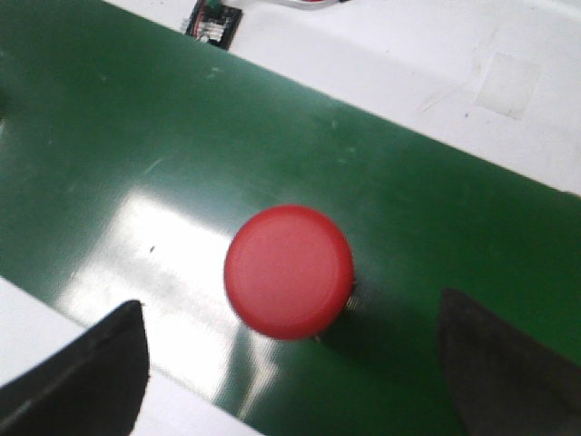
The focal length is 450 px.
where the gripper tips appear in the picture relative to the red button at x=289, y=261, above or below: below
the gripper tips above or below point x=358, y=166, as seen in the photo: below
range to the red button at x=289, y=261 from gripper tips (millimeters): 19
